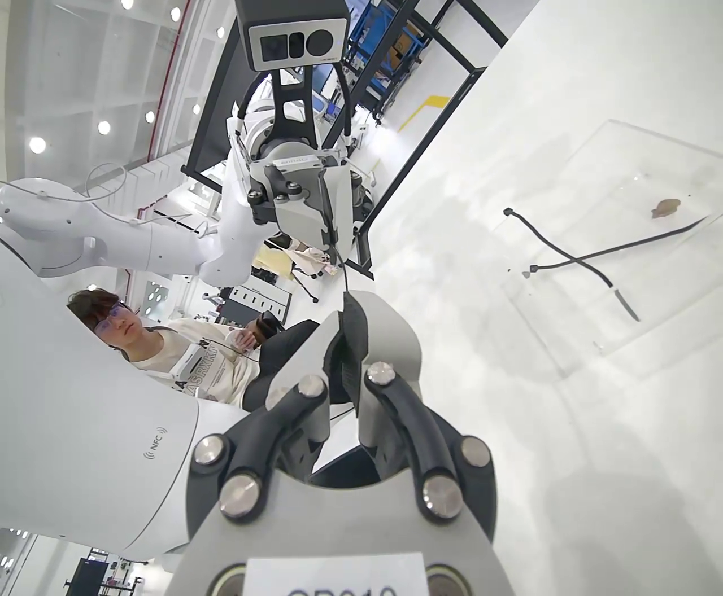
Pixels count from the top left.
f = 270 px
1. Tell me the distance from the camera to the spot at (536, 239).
8.5 inches
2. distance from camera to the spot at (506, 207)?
10.1 inches
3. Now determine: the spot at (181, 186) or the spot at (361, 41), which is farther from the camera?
The spot at (181, 186)
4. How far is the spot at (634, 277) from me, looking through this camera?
5.8 inches
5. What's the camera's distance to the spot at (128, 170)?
136.4 inches
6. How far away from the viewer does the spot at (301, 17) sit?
6.2 inches
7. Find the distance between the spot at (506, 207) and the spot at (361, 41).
99.6 inches
